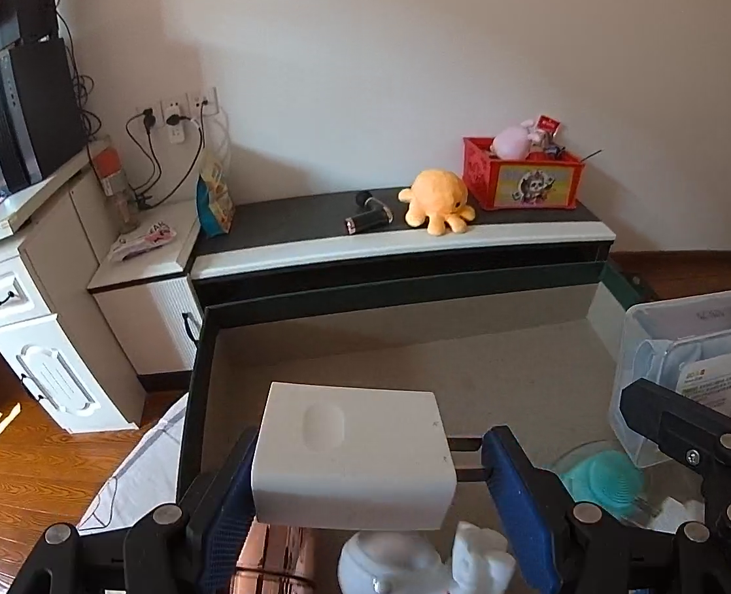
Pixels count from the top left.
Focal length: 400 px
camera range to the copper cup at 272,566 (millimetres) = 128
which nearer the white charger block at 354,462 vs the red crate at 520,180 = white charger block
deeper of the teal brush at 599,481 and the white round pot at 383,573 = teal brush
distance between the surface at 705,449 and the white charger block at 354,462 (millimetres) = 99
